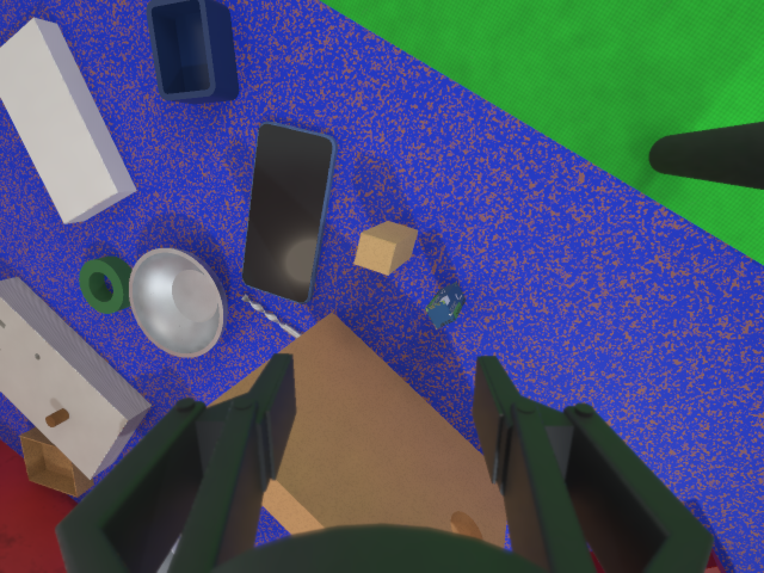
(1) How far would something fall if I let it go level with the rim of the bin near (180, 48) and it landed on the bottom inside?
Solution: 2.6 cm.
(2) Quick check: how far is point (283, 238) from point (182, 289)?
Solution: 13.2 cm.
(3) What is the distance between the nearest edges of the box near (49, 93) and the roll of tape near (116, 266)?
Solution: 4.1 cm.
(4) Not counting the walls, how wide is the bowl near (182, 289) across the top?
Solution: 9.8 cm.
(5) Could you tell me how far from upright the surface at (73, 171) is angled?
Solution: 90 degrees.
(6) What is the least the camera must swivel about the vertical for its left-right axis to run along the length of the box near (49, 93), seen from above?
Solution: 66 degrees.
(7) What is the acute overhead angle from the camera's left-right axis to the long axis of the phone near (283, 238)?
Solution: 78 degrees.
